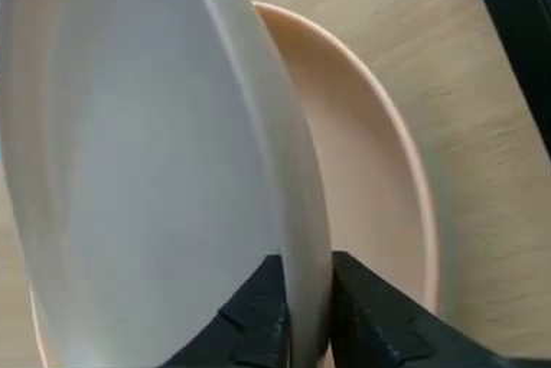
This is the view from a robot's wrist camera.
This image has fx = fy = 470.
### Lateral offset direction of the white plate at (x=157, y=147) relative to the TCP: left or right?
Left

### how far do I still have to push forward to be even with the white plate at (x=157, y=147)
0.053 m

